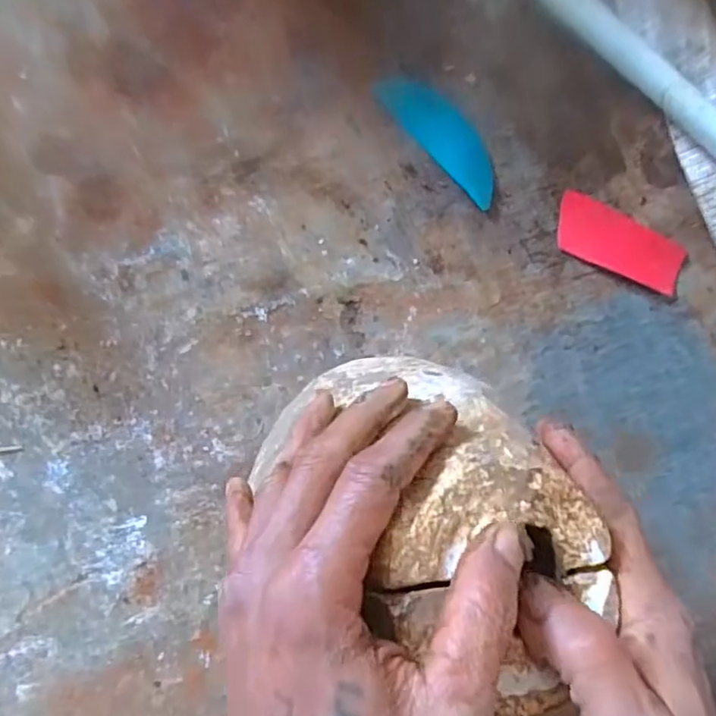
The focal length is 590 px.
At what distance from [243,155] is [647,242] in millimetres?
320

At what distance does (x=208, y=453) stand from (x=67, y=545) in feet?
0.371

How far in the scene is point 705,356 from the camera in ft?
1.543

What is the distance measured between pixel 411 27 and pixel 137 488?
0.398m

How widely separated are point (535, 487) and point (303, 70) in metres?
0.358

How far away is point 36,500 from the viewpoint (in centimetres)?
40.4

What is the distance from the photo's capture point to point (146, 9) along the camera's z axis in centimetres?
41.8

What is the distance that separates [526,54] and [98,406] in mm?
421

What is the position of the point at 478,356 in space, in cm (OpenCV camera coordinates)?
(9.2, -0.1, 44.7)

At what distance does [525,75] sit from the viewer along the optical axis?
0.463m

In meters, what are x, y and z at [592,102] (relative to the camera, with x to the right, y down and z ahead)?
(0.188, -0.205, 0.469)

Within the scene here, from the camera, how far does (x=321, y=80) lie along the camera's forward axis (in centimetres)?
44.1

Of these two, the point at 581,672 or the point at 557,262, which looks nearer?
the point at 581,672

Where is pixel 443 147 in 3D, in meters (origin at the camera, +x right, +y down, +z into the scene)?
(0.066, -0.162, 0.452)

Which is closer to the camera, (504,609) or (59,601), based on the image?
(504,609)

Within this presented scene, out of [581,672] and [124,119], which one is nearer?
[581,672]

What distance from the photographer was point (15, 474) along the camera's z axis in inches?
15.86

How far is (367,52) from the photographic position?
44.5 cm

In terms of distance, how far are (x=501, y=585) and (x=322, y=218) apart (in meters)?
0.313

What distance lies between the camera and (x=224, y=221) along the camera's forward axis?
1.400ft

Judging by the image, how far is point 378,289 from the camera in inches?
17.33

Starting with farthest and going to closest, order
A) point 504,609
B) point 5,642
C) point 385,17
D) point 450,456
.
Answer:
point 385,17 > point 5,642 > point 450,456 > point 504,609

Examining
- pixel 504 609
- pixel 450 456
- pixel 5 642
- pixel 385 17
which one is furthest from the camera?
pixel 385 17
